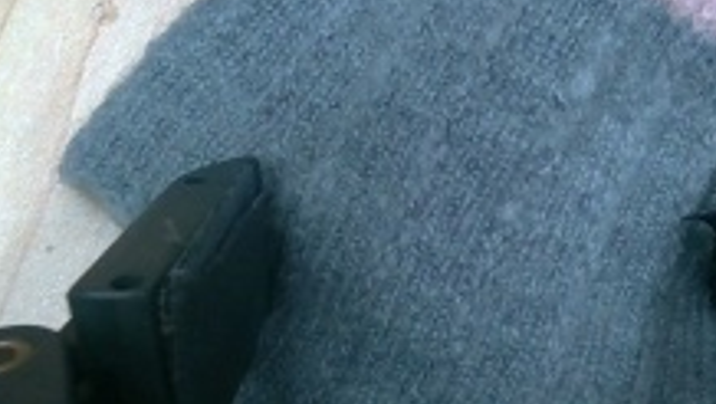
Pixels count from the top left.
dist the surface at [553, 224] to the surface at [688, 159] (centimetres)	2.2
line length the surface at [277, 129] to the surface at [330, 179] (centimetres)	1.1
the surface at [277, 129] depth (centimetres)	10.6
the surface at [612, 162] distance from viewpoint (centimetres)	9.8
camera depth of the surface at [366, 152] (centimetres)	10.3
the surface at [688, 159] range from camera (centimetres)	9.8
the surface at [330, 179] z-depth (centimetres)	10.3
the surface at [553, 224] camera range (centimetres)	9.7
